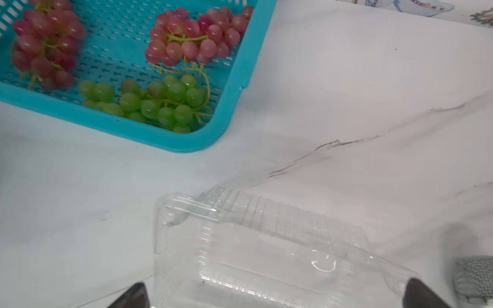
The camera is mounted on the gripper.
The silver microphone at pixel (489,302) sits 7.9 inches from the camera.
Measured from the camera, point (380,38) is 13.7 inches away.
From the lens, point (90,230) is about 10.7 inches away.
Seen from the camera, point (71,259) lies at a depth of 10.3 inches.
